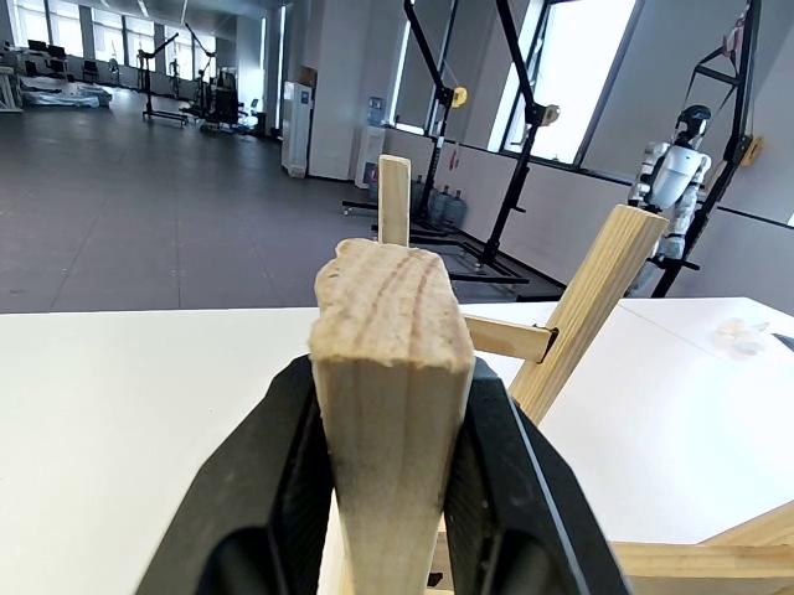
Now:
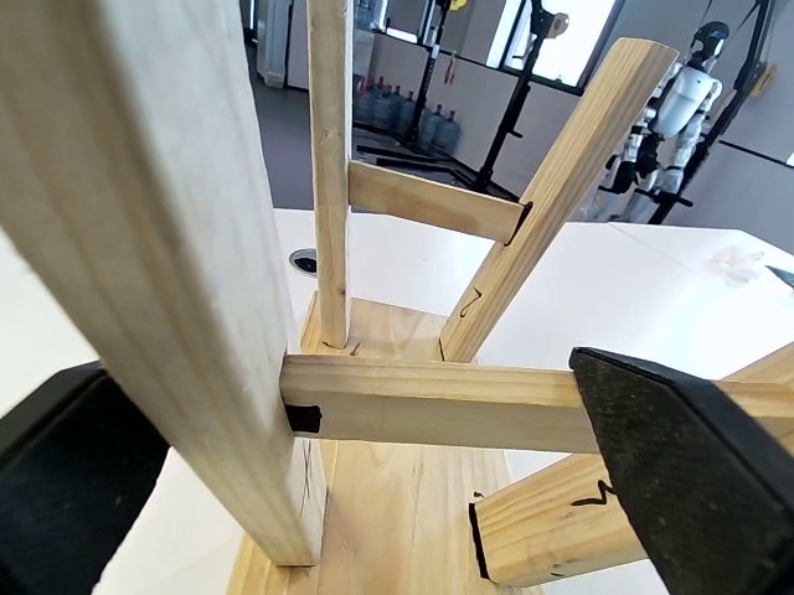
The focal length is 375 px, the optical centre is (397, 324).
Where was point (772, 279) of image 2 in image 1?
[779, 348]
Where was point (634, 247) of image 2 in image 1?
[637, 324]
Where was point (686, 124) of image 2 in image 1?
[681, 195]
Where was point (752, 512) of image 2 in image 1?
on the gripper
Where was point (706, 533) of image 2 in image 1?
on the gripper
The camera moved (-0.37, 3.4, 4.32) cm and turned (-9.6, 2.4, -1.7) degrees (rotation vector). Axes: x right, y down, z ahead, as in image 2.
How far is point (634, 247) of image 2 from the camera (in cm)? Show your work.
Same point in image 1: (637, 324)
Lens distortion: small
With the camera's turn undone = (637, 324) rotated by (9.6, -2.4, 1.7) degrees = (619, 268)
Disparity in y = 268 - 247 = 21 px
Pixels from centre = 268 - 324 = -56 px
Depth = (focal length · move down - pixels from centre · move ahead) / disparity = (375 · 3.4 - (-56) · 4.32) / 21 = (1275 - (-241.92)) / 21 = 1516.92 / 21 = 72.2 cm
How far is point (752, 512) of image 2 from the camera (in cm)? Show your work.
Same point in image 1: it moves with the camera, so can't triangulate
Depth by eye ≈ 4.7 cm
